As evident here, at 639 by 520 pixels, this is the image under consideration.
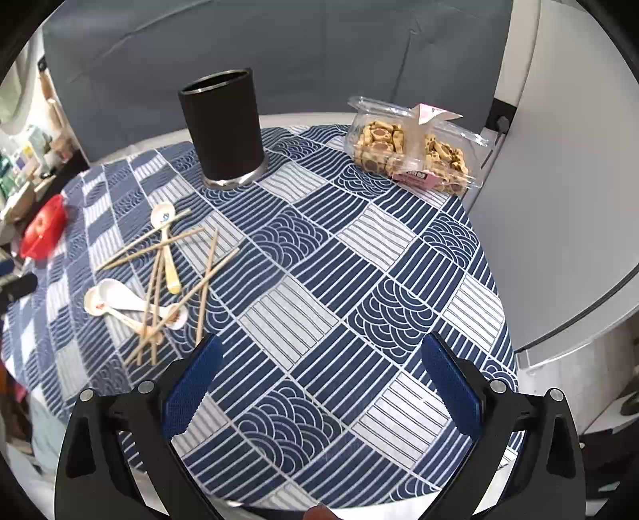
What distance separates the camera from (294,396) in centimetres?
19.5

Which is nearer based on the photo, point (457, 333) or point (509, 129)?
point (457, 333)

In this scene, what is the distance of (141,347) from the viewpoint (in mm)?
211

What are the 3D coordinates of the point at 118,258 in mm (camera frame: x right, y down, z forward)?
(-300, -10, 279)

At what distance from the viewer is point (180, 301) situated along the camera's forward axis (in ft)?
0.801

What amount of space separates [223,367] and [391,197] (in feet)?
0.978

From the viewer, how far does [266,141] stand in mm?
416

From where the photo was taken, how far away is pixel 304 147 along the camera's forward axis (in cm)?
39.8

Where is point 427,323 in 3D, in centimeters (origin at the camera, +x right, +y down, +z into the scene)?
(11.2, 6.0, 23.0)

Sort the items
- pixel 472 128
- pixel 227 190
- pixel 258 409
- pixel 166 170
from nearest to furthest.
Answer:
pixel 258 409 < pixel 227 190 < pixel 166 170 < pixel 472 128

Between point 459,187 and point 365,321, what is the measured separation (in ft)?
0.836

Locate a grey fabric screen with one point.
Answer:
[279,52]

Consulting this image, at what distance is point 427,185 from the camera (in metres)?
0.319

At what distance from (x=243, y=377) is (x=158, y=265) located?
18.5 centimetres

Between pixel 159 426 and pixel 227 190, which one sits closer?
pixel 159 426

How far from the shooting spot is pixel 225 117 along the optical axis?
255mm

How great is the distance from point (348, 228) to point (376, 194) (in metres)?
0.075

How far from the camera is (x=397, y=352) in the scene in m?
0.215
